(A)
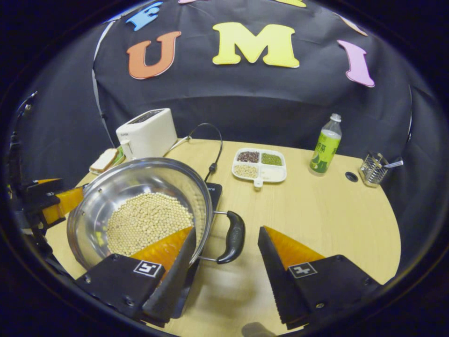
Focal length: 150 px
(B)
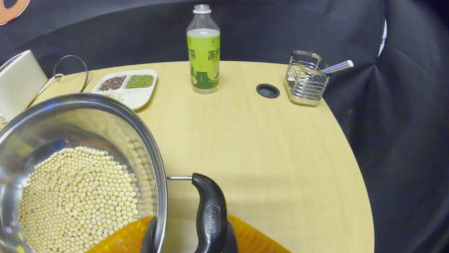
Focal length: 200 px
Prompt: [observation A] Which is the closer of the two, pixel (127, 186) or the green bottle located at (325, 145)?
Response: pixel (127, 186)

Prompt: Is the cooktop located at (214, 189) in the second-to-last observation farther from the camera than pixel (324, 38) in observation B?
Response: no

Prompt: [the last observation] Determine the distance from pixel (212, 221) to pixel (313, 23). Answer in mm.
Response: 730

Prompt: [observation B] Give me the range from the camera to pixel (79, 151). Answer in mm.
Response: 203

